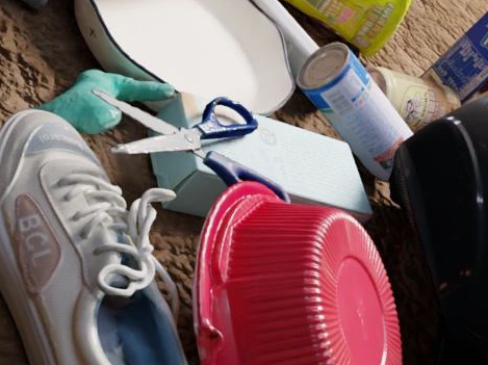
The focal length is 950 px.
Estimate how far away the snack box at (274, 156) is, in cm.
73.1
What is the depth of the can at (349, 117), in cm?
84.3
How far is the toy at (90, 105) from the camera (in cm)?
67.2
